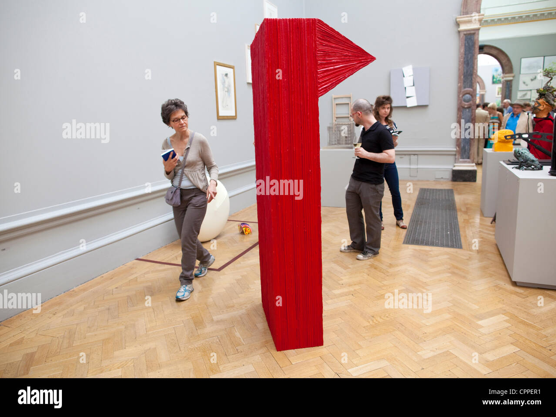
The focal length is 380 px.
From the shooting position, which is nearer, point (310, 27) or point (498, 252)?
point (310, 27)

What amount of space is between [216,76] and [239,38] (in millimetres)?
1217

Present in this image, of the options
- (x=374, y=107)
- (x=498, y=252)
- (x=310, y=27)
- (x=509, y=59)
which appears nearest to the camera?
(x=310, y=27)

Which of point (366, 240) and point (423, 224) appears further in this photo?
point (423, 224)

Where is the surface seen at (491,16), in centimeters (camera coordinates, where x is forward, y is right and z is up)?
(1454, 822, 740)

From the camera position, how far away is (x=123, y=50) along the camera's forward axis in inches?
170

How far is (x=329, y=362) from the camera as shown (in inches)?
94.6

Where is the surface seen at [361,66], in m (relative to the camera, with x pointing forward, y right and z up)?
(2.60, 0.58, 0.98)

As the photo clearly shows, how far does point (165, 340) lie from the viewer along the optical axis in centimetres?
275

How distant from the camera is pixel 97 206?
4016 mm

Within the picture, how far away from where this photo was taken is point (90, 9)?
12.9 feet

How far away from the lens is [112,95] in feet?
13.8

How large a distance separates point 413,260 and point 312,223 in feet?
6.99

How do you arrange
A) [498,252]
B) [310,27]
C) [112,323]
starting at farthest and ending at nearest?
[498,252] → [112,323] → [310,27]

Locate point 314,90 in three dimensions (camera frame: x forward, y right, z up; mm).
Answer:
(2364, 227, 740)

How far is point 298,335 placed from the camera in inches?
101

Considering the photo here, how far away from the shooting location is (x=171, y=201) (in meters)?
3.36

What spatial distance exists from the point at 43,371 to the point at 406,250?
3689mm

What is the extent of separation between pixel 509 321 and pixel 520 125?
563 cm

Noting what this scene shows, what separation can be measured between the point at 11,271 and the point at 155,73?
284 centimetres

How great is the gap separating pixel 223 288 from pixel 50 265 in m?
1.63

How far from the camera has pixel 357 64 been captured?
102 inches

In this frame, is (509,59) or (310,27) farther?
(509,59)
